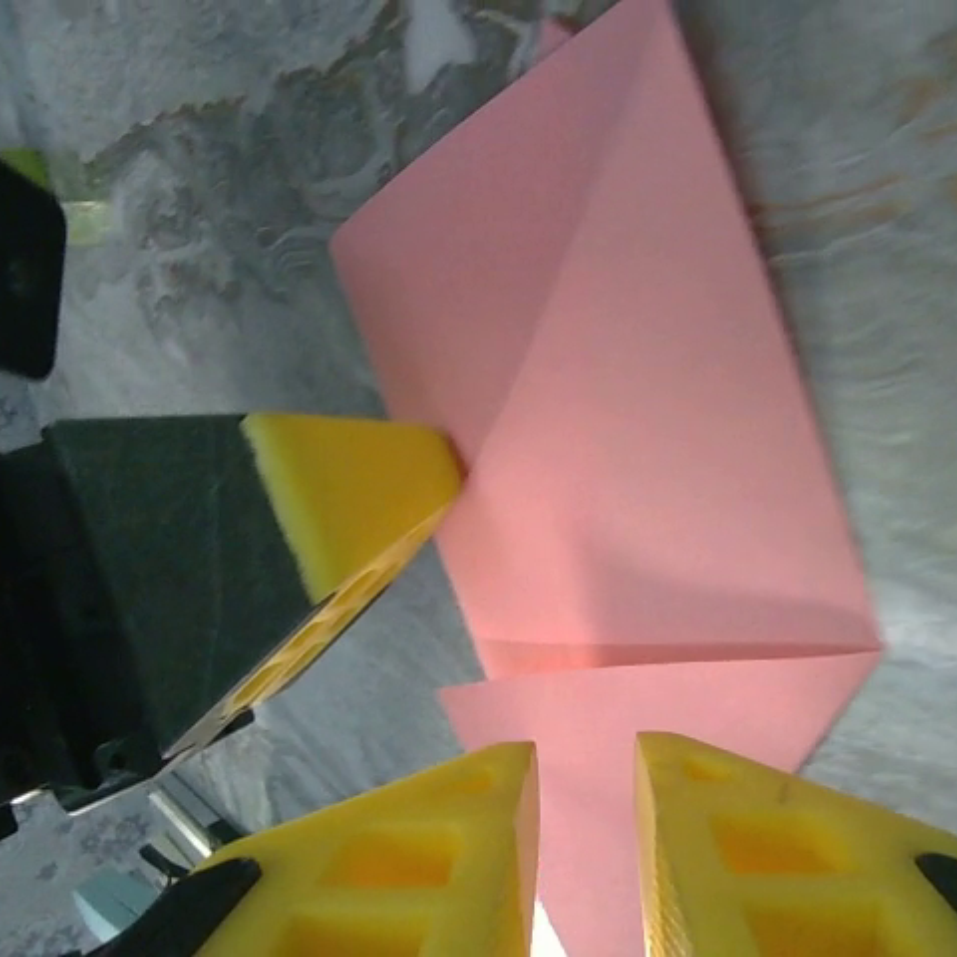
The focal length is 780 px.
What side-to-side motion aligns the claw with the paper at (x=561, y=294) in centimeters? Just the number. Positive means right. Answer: -0.4
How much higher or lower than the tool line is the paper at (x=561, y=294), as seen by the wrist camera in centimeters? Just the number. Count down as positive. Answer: -4.2
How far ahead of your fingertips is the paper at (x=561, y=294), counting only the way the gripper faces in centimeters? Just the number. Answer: 7.2
